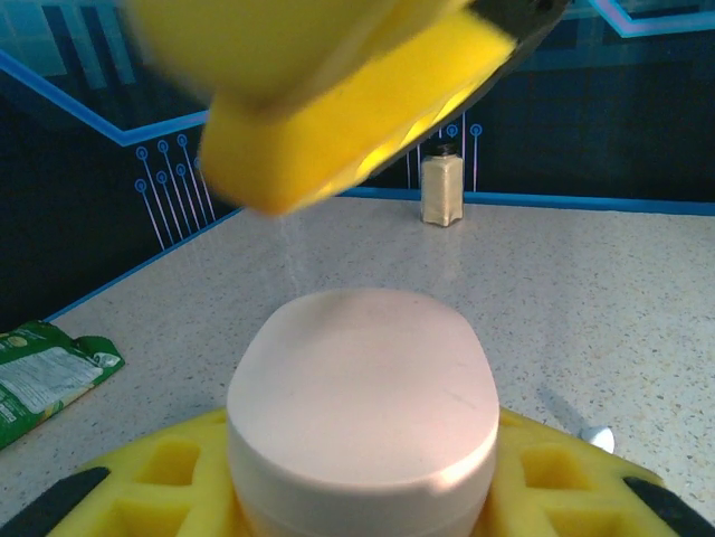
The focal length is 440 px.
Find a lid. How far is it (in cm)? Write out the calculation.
Position in the image: (363, 405)
Edge pixels: (228, 413), (497, 413)
Size in pixels = 497 - 228 = 269 px
True size ≈ 3.5 cm
Distance = focal length × true size / size in pixels = 440 × 3.5 / 269 = 5.7 cm
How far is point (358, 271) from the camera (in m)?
0.483
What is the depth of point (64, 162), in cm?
49.1
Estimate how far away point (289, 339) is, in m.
0.067
